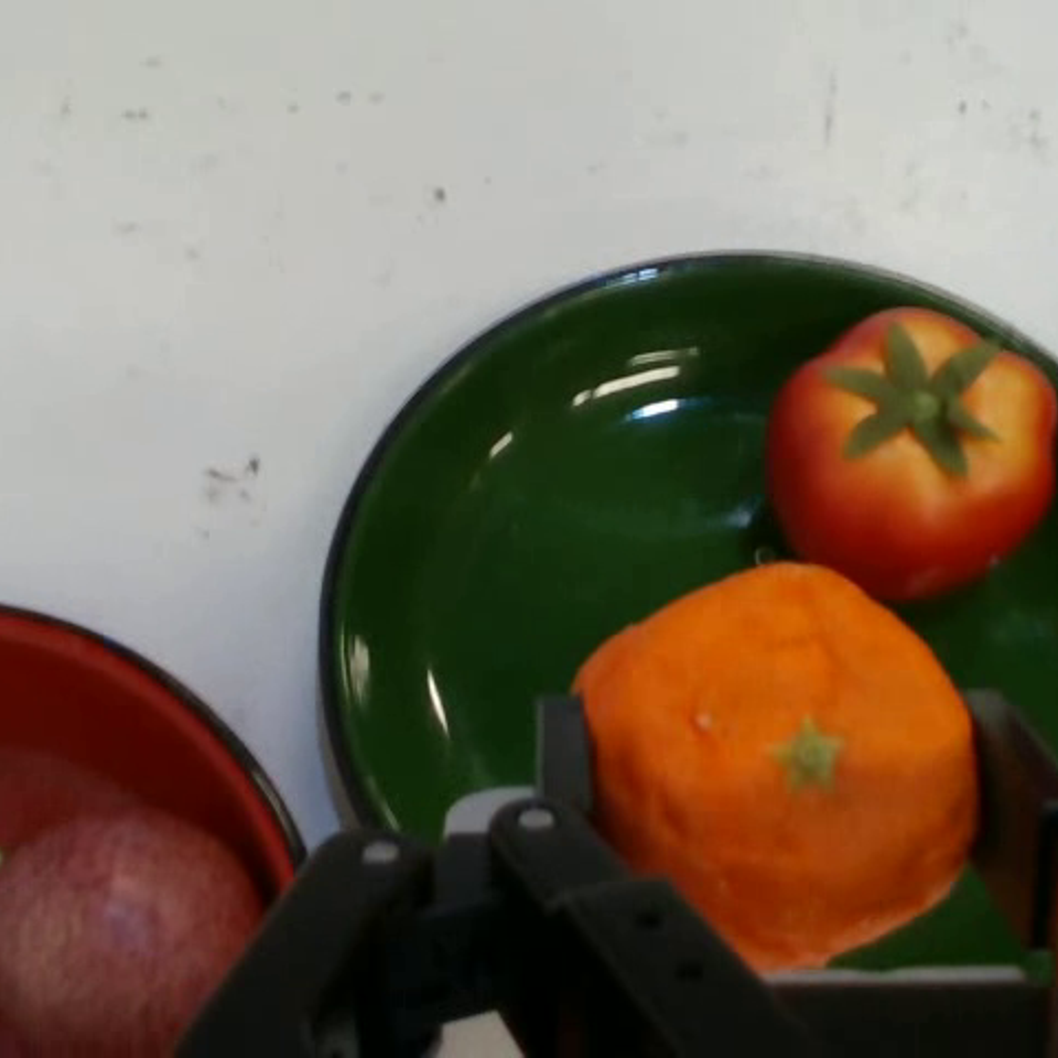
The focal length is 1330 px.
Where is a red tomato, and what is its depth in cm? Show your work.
Location: (911, 450)
Endpoints: (784, 388), (1037, 522)
Size in pixels = √((1037 - 784)² + (522 - 388)²) = 286 px
Physical size ≈ 7.0 cm
Depth = focal length · physical size / size in pixels = 1330 · 7.0 / 286 = 32.6 cm
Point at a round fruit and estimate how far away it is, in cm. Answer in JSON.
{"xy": [783, 737], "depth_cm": 16.2}
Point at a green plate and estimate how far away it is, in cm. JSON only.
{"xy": [563, 483], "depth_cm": 38.9}
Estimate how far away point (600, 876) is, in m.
0.122
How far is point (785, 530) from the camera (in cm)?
35.4
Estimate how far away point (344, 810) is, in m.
0.353
